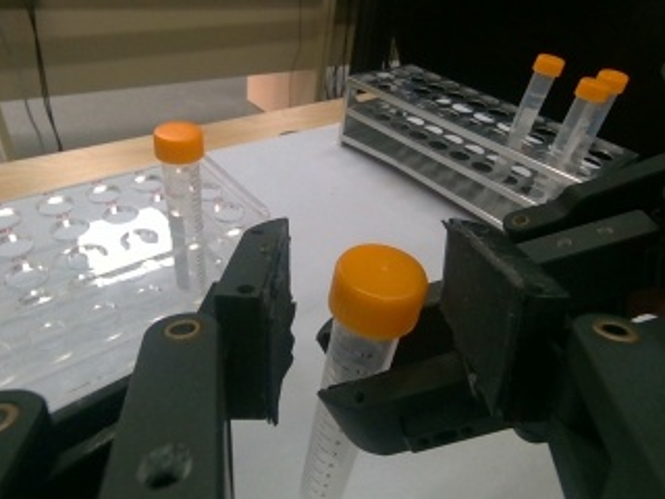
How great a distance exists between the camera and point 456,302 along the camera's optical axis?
9.3 centimetres

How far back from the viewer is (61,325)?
20.0 cm

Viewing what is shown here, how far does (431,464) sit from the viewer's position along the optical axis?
21.7cm

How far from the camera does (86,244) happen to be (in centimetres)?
20.5

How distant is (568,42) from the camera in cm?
101.3

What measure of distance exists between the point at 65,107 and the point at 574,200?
242.3 cm

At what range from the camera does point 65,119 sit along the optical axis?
1958 millimetres

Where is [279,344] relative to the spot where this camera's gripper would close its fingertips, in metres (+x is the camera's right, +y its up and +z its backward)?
(-0.017, -0.016, 0.026)

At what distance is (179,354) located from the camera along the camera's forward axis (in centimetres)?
6.5

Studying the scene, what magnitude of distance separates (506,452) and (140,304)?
198 millimetres

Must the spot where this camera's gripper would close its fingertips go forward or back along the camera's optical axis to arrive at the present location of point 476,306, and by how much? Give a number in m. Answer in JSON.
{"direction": "back", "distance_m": 0.028}

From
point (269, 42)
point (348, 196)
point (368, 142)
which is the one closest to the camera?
point (348, 196)

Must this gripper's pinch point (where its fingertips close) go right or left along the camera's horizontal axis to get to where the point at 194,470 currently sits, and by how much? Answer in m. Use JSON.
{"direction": "left", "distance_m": 0.022}

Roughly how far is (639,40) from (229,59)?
1.215 metres

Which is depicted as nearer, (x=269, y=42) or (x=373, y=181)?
(x=373, y=181)

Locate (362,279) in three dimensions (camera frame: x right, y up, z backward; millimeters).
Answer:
(6, -6, -97)

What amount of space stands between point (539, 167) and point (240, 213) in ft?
0.744

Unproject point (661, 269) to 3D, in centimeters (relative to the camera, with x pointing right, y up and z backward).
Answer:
(8.4, -0.5, -11.6)

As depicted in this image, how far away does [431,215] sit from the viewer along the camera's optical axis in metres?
0.397

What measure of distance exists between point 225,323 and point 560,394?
5.4 cm

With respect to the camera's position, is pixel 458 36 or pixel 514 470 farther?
pixel 458 36

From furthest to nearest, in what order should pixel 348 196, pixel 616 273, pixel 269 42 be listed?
1. pixel 269 42
2. pixel 348 196
3. pixel 616 273

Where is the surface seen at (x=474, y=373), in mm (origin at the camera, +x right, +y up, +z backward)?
(27, -23, -86)

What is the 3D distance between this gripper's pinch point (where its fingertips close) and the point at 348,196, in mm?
297

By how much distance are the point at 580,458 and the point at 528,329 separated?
0.062 ft

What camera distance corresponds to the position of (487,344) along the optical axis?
0.079m

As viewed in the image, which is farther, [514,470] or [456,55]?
[456,55]
